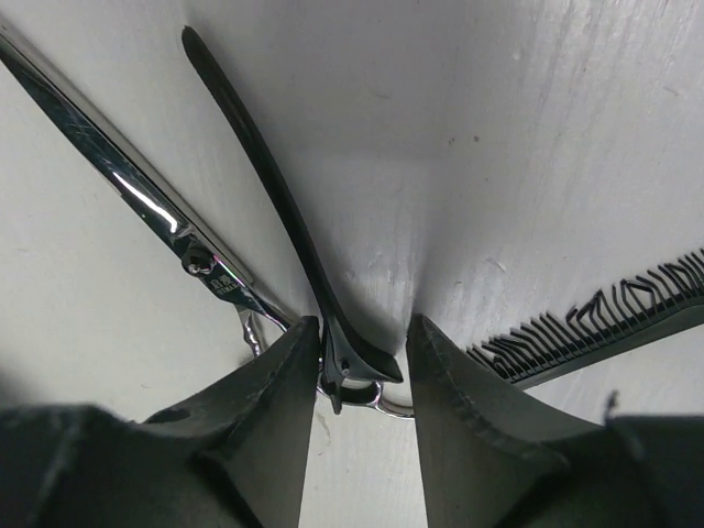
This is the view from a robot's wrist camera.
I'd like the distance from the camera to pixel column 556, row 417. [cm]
7.0
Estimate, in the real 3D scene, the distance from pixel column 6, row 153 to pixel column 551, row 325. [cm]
16.2
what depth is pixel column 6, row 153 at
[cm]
13.0
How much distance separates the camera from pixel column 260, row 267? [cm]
14.3
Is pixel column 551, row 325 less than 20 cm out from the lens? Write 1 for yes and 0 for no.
1
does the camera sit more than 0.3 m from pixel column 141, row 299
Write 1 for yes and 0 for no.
0
